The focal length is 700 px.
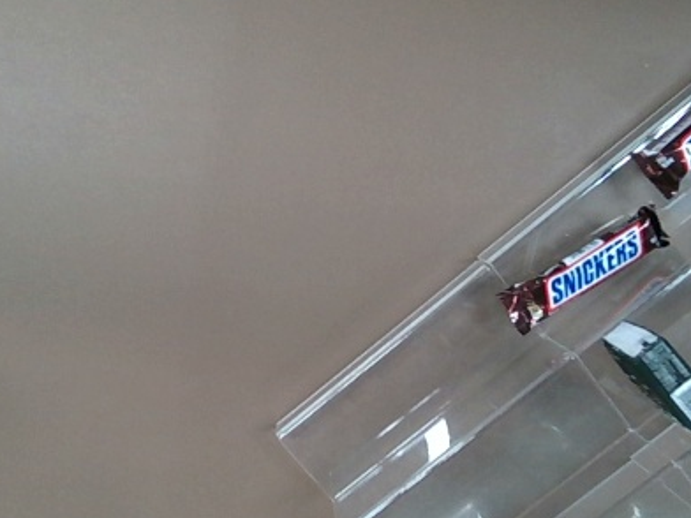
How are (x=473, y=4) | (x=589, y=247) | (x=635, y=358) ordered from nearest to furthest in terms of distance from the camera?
(x=635, y=358)
(x=589, y=247)
(x=473, y=4)

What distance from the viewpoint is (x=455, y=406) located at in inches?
23.73

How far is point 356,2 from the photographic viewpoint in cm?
58.1

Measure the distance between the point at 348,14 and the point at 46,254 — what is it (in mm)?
323

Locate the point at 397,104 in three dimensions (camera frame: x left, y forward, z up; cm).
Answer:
(-4.3, 59.2, 12.8)

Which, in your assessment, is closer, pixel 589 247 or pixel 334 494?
pixel 589 247

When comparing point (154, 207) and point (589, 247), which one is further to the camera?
point (154, 207)

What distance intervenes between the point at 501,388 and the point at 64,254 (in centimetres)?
39.3

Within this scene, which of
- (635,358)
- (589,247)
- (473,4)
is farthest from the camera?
(473,4)

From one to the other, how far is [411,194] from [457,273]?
79 mm

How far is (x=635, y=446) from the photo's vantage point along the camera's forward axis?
1.997ft

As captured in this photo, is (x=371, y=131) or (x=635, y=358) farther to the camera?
(x=371, y=131)

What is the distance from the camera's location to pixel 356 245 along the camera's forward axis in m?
0.60

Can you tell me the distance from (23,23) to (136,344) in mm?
280

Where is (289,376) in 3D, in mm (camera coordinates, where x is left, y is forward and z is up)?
(49, 606, -103)

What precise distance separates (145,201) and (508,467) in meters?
0.39

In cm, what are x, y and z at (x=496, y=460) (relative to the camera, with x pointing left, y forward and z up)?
(-13.3, 61.7, -17.8)

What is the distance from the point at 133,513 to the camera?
1.999ft

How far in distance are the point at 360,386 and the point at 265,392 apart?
0.08 m

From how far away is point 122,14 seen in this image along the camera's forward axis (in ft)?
1.88

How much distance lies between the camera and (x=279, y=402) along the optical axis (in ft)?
1.99

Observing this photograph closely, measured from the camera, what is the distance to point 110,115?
22.85 inches

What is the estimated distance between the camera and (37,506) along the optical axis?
1.993 feet
